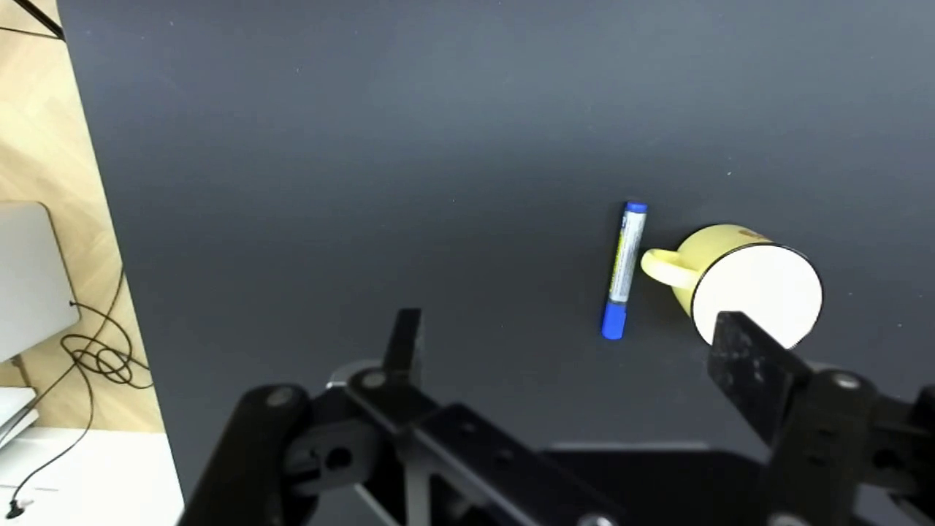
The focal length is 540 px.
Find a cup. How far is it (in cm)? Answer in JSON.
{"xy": [732, 271], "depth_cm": 39.3}
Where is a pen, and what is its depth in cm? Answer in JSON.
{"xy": [634, 212], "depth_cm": 45.5}
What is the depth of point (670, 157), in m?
0.458
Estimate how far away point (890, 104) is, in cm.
42.9
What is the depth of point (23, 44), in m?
1.235
